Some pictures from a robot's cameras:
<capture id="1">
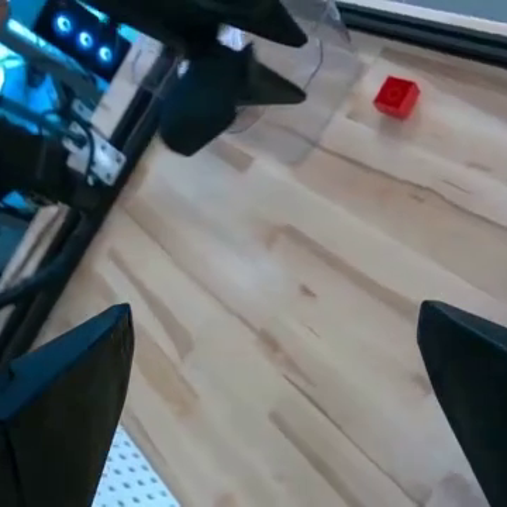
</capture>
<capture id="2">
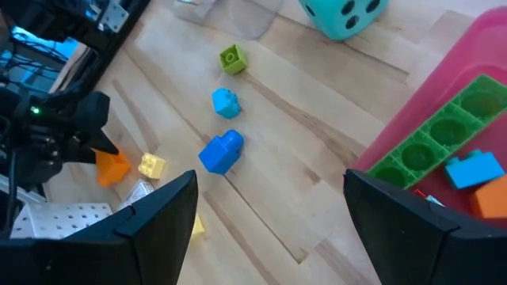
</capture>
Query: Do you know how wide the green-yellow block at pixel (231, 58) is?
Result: The green-yellow block at pixel (231, 58) has a width of 4.0 cm.
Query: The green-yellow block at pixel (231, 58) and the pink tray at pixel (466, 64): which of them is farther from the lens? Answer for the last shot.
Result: Of the green-yellow block at pixel (231, 58) and the pink tray at pixel (466, 64), the one farther from the camera is the green-yellow block.
